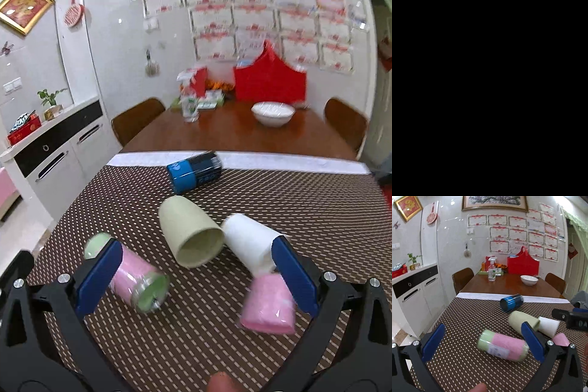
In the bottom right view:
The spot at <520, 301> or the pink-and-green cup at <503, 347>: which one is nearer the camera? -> the pink-and-green cup at <503, 347>
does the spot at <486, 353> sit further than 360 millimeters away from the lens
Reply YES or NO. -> NO
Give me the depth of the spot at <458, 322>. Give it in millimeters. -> About 359 millimeters.
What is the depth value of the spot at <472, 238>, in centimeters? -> It's 114.4 centimeters away.
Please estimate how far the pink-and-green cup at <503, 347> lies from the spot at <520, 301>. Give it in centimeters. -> Roughly 28.5 centimeters.
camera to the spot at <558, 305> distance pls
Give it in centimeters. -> Approximately 48.6 centimeters.
